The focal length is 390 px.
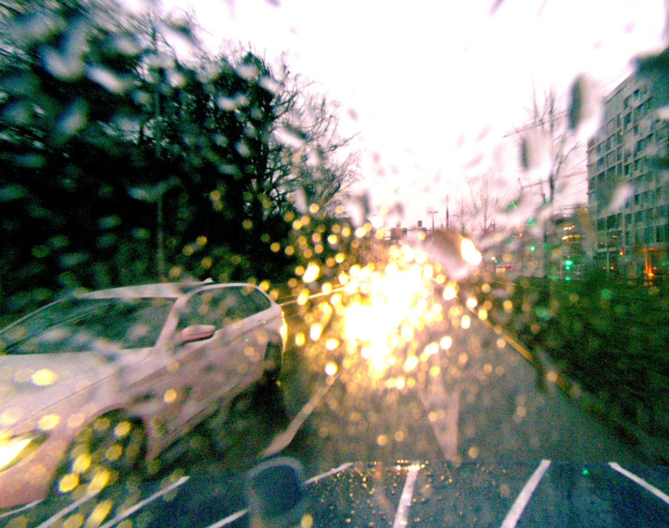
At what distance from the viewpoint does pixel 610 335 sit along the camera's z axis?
7384 mm

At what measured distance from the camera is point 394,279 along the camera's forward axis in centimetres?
3224

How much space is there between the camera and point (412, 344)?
8.18 meters

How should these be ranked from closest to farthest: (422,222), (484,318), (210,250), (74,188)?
(484,318)
(74,188)
(210,250)
(422,222)

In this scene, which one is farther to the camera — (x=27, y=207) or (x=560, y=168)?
(x=27, y=207)

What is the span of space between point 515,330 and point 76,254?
11.2m

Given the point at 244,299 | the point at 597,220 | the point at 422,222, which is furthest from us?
the point at 422,222

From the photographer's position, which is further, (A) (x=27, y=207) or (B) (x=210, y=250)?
(B) (x=210, y=250)

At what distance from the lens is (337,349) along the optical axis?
832 cm

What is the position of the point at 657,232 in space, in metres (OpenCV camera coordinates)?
(47.12, -4.64, 47.97)

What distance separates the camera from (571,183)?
8.99m

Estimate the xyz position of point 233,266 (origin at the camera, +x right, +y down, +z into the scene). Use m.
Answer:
(-4.86, 0.12, 21.17)

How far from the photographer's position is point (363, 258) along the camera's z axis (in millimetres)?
55354

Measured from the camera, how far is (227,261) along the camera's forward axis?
693 inches

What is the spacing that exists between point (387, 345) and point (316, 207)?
2435cm

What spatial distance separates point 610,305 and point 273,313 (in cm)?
1206

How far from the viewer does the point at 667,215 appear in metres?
46.4

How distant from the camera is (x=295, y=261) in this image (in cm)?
2958

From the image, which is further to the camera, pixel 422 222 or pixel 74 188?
pixel 422 222

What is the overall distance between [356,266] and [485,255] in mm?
42147

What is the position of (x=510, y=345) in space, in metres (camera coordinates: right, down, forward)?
(3.42, 1.59, 6.91)

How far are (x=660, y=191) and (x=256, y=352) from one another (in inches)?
2578

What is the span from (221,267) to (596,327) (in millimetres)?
14080
